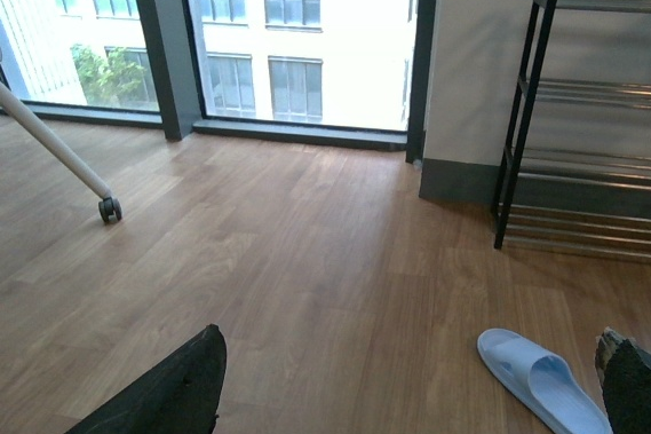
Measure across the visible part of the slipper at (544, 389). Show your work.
True span: about 9.1 cm
Edges: (528, 407), (568, 365)
Span in pixels = sqrt((568 - 528)^2 + (407 - 365)^2) = 58 px
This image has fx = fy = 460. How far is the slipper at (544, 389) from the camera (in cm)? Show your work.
Depth = focal length * true span / span in pixels = 460 * 9.1 / 58 = 72.2 cm
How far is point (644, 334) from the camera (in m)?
0.830
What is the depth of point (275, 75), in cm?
171.9
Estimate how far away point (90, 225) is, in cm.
112.9
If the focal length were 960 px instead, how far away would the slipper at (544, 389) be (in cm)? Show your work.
Depth = focal length * true span / span in pixels = 960 * 9.1 / 58 = 150.6 cm
